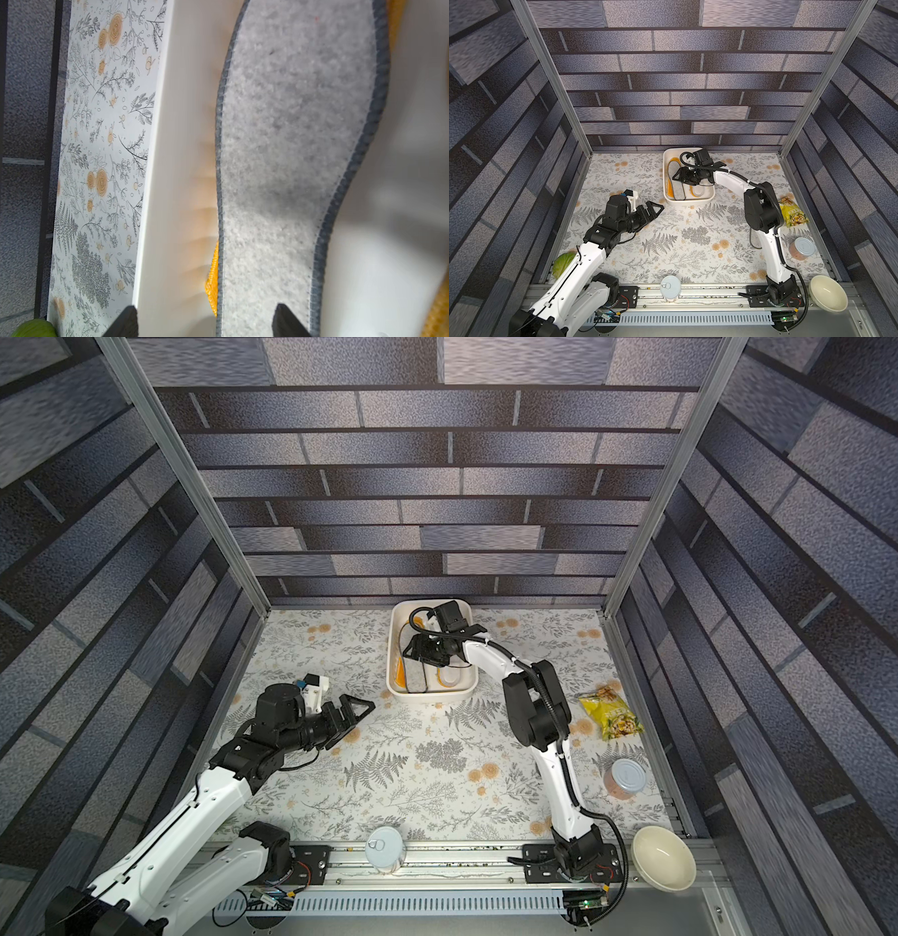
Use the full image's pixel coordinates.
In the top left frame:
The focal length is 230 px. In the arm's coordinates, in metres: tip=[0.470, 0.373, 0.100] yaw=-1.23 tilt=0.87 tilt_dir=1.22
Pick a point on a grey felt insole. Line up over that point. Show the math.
Grey felt insole: pixel (290, 158)
Spot straight below the gripper: (258, 288)
Error right in the picture ≈ 0.020 m
Error up in the picture ≈ 0.066 m
Picture right, in the arm's axes = (cos(yaw), sin(yaw)) = (cos(-1.23), sin(-1.23)) = (0.334, -0.942)
Picture up, in the arm's axes = (-sin(yaw), cos(yaw)) = (0.942, 0.334)
Move = error right * picture right + error up * picture up = 0.020 * (0.334, -0.942) + 0.066 * (0.942, 0.334) = (0.069, 0.003) m
New position = tip + move = (0.470, 0.373) + (0.069, 0.003) = (0.539, 0.376) m
Distance to move = sqrt(0.069^2 + 0.003^2) = 0.069 m
Lined up before moving (within 0.02 m)? 0.069 >= 0.02, so no
